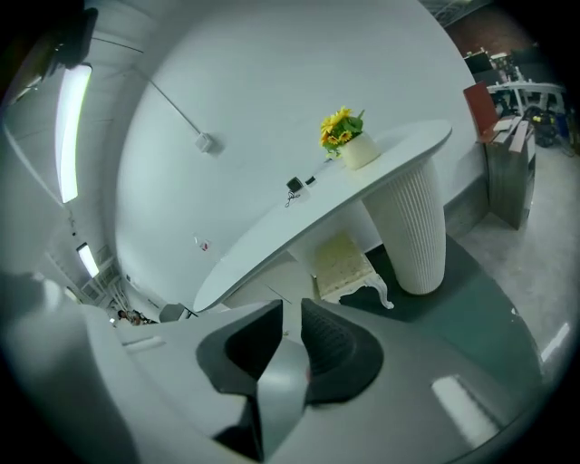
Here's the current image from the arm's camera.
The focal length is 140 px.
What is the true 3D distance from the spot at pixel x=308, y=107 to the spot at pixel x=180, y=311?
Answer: 253.9 cm
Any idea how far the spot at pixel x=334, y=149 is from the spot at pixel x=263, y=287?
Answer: 51.7 cm
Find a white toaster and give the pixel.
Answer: I don't see a white toaster.
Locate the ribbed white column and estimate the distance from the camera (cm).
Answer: x=412, y=227, 34.9 cm
